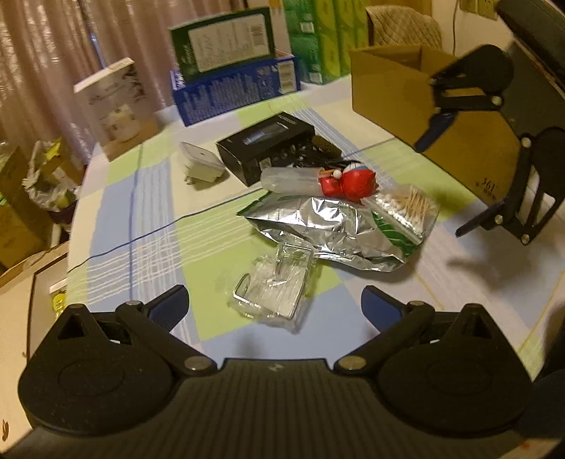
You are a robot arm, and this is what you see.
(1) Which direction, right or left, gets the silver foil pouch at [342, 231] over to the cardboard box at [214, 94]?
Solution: left
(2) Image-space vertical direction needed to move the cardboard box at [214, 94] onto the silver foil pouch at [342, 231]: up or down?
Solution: down
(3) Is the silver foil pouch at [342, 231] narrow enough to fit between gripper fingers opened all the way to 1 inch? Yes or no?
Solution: No
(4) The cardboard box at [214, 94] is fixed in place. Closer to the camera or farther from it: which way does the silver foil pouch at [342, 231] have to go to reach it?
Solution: farther
